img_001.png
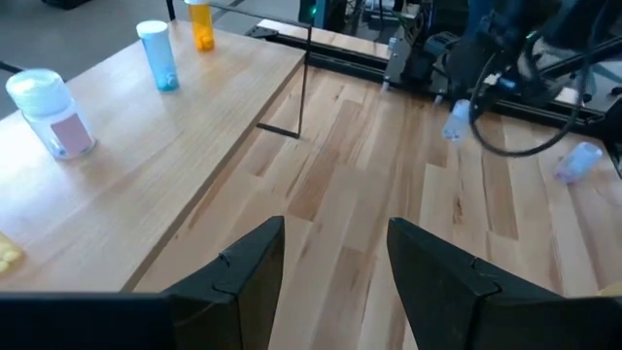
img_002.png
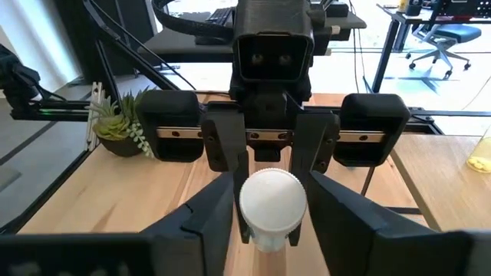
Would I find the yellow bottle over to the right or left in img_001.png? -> left
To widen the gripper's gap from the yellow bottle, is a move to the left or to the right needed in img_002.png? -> left
